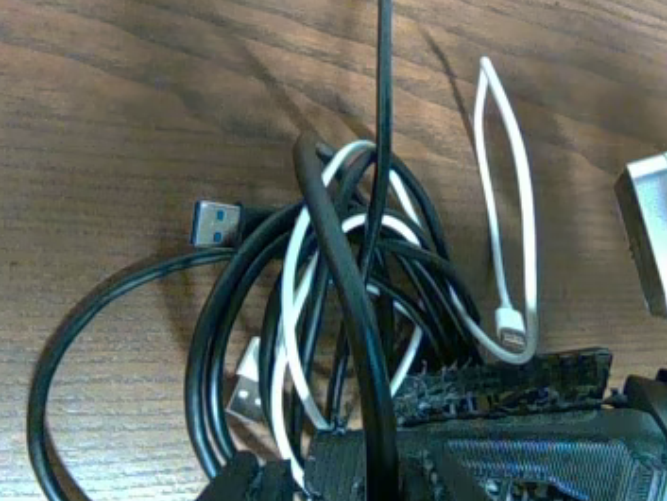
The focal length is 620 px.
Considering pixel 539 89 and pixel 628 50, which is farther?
pixel 628 50

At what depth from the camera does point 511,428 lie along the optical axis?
0.13 metres

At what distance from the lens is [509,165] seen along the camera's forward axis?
0.26 metres

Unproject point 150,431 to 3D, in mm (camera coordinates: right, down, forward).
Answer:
(-57, 56, 189)

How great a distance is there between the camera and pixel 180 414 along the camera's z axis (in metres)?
0.19

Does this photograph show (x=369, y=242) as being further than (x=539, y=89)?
No

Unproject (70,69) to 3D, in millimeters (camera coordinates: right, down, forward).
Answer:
(-81, -56, 192)

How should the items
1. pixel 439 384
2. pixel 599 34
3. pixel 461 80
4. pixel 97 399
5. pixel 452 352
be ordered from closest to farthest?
1. pixel 97 399
2. pixel 439 384
3. pixel 452 352
4. pixel 461 80
5. pixel 599 34

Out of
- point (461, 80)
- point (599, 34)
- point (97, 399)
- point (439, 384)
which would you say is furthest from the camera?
point (599, 34)

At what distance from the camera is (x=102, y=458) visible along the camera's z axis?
18.2 centimetres

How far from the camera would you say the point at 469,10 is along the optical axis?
0.26 metres

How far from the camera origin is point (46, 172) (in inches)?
7.30

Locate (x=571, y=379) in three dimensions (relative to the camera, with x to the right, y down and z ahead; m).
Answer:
(0.076, 0.041, 0.192)

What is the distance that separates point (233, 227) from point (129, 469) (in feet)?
0.27

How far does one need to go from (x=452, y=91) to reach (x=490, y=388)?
121 millimetres

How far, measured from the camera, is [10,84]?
0.18m

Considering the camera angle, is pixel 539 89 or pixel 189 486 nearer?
pixel 189 486

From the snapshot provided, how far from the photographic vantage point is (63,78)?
191 millimetres

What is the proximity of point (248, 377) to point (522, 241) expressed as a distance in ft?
0.42

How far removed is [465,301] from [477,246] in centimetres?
2.9

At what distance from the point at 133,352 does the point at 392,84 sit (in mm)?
137

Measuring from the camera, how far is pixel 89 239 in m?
0.19

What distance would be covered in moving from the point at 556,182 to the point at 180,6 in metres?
0.17
